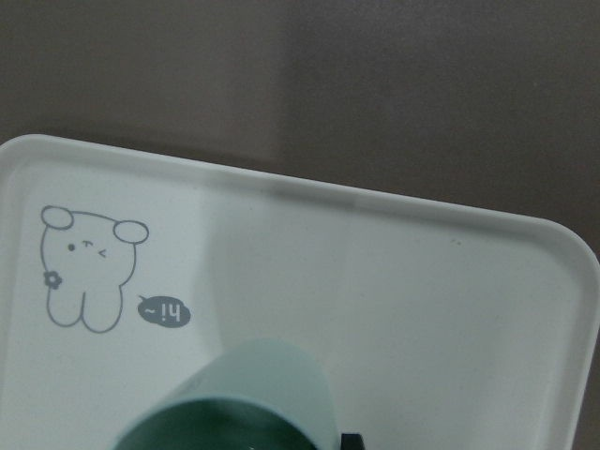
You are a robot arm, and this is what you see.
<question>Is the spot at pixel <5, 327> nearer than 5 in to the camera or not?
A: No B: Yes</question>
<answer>A</answer>
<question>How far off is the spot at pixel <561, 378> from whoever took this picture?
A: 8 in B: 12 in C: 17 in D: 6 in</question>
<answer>A</answer>
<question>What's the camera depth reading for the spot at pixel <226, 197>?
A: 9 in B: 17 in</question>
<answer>A</answer>
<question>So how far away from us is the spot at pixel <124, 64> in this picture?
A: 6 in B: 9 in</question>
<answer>B</answer>
